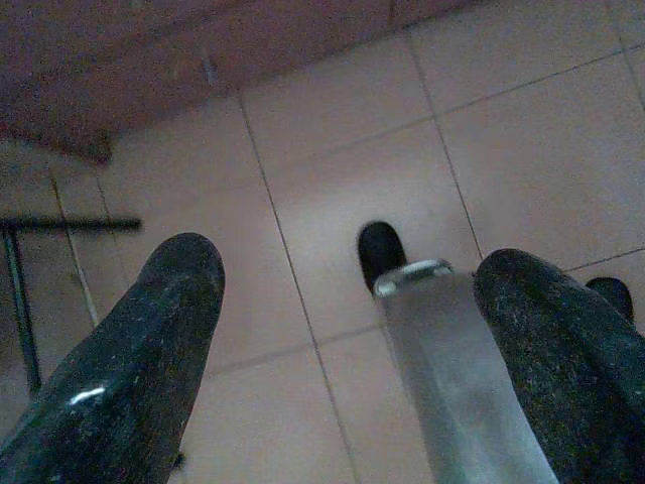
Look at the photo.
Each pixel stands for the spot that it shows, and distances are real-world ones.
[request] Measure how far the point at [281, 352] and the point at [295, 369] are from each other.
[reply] distance from the point at [281, 352] to the point at [295, 369] is roughly 4 centimetres
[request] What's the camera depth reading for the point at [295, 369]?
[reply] From the lens, the point at [295, 369] is about 70 centimetres away.
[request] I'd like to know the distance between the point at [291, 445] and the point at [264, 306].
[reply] Straight-line distance, the point at [291, 445] to the point at [264, 306]: 25 centimetres.
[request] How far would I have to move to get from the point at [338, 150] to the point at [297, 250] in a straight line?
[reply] The distance separating the point at [338, 150] and the point at [297, 250] is roughly 18 centimetres.
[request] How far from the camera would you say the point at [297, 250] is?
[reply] From the look of it, the point at [297, 250] is 70 centimetres from the camera.
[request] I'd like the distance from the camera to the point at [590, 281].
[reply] The point at [590, 281] lies at roughly 64 centimetres from the camera.
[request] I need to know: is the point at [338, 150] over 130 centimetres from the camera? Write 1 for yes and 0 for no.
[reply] 0
